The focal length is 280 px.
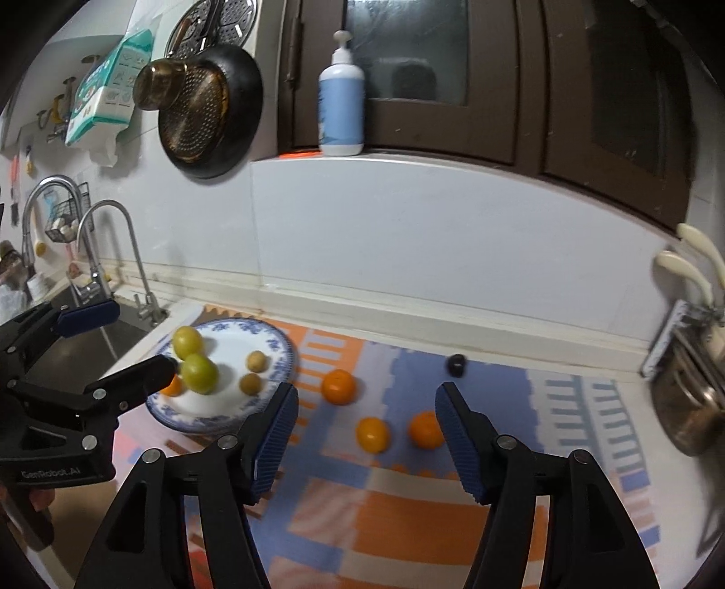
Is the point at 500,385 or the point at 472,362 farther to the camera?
the point at 472,362

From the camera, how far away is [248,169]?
34.1cm

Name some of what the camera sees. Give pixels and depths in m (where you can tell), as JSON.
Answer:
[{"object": "sink", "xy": [113, 335]}, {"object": "patterned mat", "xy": [408, 507], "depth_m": 0.199}, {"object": "blue-and-white plate", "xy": [281, 357], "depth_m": 0.344}, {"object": "small dark fruit", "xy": [455, 364], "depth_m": 0.332}]

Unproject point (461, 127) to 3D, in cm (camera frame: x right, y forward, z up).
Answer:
(13.1, 30.9, 25.3)

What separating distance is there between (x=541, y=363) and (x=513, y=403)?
0.106 m

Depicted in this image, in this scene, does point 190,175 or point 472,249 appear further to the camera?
point 190,175

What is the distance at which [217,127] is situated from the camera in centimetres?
27.2

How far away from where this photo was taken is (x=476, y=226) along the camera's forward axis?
316 millimetres

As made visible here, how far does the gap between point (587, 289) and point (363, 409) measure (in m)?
0.351

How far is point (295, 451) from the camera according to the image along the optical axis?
243mm

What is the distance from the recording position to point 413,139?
33.4 centimetres

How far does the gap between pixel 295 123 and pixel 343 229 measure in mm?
201

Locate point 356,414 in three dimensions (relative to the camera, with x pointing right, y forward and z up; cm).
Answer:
(-1.2, 28.9, -11.2)

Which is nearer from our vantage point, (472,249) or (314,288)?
(472,249)

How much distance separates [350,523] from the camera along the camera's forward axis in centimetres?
18.4

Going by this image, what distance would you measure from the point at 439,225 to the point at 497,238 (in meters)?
0.076

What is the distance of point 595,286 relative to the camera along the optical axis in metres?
0.303

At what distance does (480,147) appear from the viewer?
31.6cm
